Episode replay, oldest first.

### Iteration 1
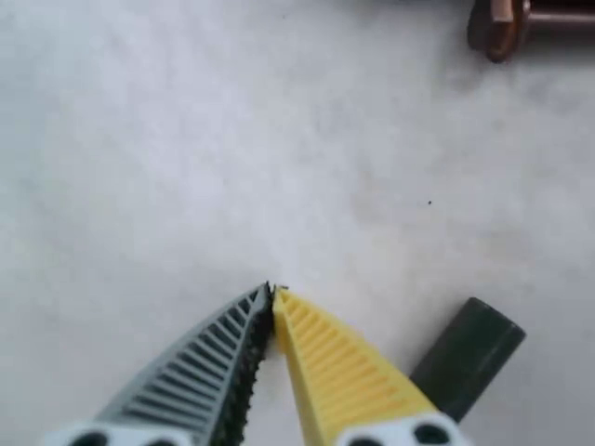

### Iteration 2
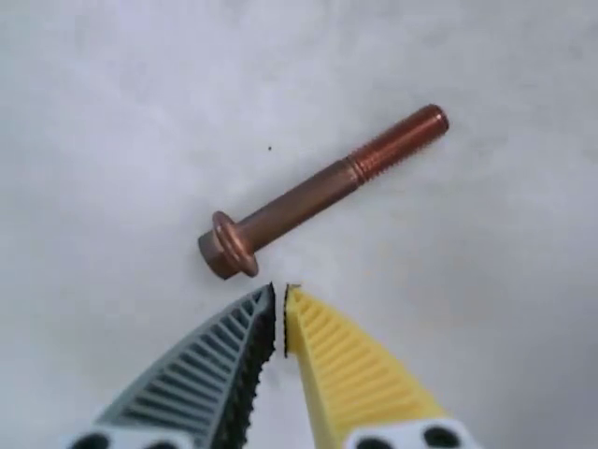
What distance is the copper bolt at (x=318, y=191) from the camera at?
~11.6 cm.
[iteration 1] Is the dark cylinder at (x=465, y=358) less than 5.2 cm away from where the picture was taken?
Nope.
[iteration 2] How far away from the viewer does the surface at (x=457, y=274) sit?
~13.0 cm.
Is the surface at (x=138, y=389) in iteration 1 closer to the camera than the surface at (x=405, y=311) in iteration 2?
Yep.
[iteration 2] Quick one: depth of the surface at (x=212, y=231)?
~11.8 cm.
